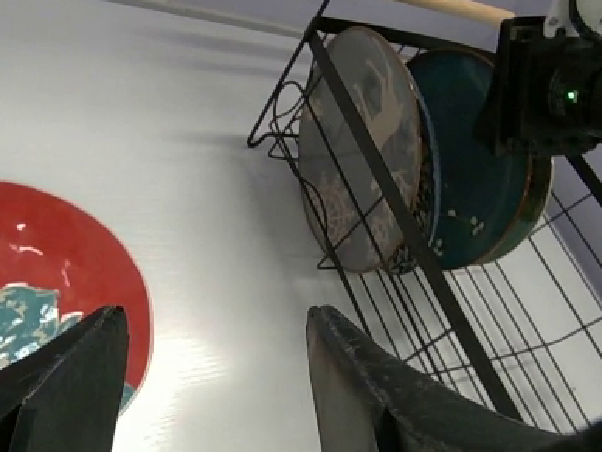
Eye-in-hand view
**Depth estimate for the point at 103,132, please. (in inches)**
It's roughly 21.4 inches from the lens.

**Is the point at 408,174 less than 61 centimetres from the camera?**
Yes.

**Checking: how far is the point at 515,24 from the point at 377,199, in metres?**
Somewhere around 0.159 metres.

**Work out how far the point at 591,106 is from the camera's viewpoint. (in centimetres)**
Around 39.8 centimetres.

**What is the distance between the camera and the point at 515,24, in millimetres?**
448 millimetres.

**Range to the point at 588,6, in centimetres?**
It's about 41.5 centimetres away.

